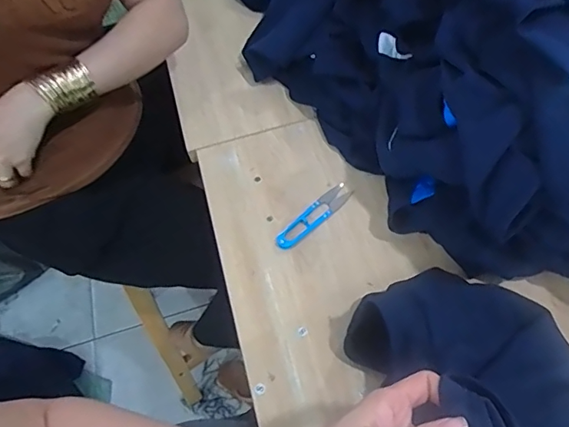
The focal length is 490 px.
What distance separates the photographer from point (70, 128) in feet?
2.164

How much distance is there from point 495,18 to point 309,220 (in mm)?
308

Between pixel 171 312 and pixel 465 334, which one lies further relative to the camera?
pixel 171 312

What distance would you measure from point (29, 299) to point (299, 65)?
3.679 feet

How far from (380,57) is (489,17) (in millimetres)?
181

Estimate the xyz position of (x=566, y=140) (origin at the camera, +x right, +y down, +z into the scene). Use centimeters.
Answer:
(23.4, -6.0, 39.3)

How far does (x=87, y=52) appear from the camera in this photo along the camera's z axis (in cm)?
62.5

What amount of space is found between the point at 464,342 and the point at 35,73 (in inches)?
21.77

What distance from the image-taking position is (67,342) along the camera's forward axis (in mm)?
1366

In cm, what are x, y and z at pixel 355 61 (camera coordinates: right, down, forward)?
(9.4, -20.0, 64.1)

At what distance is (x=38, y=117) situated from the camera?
1.932 ft

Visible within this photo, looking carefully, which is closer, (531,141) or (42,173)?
(531,141)

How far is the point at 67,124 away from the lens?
0.653m

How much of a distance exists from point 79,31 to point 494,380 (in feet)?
1.932

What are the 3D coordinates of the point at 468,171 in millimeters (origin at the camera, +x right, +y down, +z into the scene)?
(178, -40, 463)

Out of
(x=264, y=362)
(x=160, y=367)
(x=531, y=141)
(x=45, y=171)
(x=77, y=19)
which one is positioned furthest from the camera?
(x=160, y=367)

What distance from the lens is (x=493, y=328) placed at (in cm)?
45.7

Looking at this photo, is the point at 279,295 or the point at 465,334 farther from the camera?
the point at 279,295

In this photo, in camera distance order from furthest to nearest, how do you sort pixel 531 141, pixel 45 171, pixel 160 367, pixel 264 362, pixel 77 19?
pixel 160 367, pixel 45 171, pixel 77 19, pixel 264 362, pixel 531 141

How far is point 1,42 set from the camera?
0.542 m

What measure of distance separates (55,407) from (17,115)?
13.84 inches

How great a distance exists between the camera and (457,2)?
484 millimetres

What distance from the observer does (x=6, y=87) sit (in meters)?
0.586
